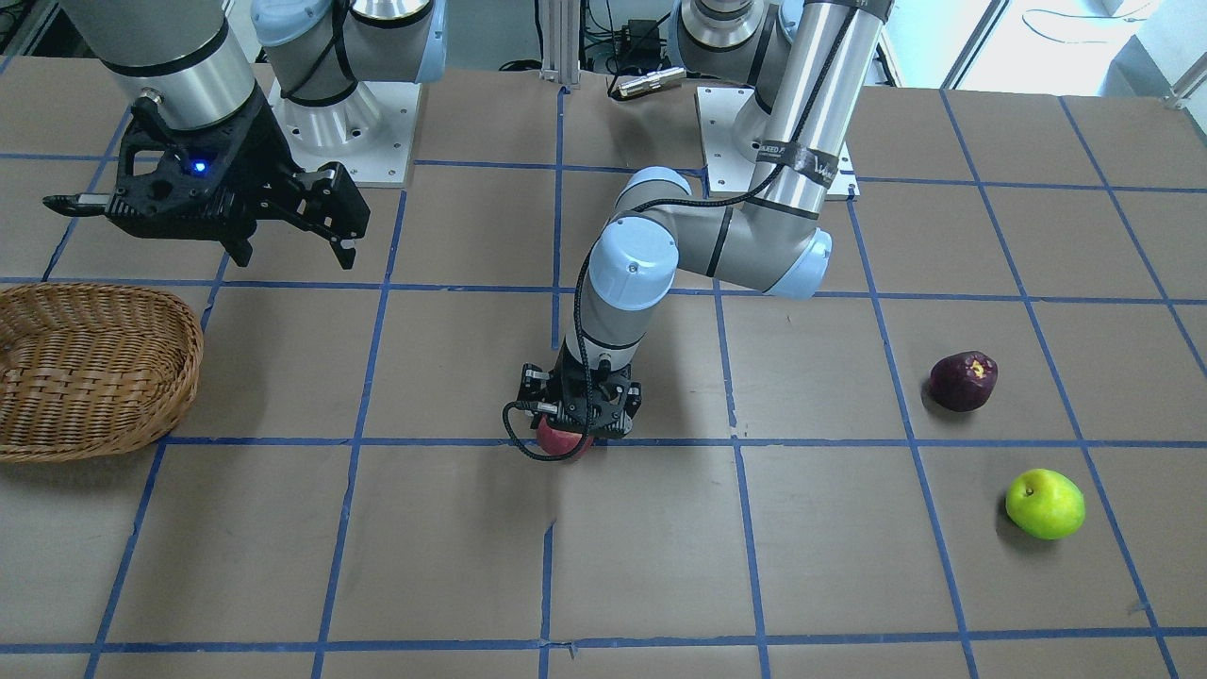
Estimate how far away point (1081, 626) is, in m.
0.770
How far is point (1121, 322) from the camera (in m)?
0.989
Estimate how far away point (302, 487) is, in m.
0.805
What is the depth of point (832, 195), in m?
1.086
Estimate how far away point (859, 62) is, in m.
0.600
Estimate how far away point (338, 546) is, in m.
0.775
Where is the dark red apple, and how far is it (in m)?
(959, 382), 0.850 m
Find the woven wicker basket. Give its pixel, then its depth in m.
(87, 371), 0.854 m
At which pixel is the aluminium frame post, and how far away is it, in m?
(558, 20), 1.090 m
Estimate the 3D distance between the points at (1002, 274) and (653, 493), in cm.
66.9
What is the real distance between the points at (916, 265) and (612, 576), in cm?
67.2
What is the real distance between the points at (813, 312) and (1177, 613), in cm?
55.7
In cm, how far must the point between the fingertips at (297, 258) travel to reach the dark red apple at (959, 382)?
78.8
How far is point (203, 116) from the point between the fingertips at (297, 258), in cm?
18.3
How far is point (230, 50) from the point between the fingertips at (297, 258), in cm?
20.6
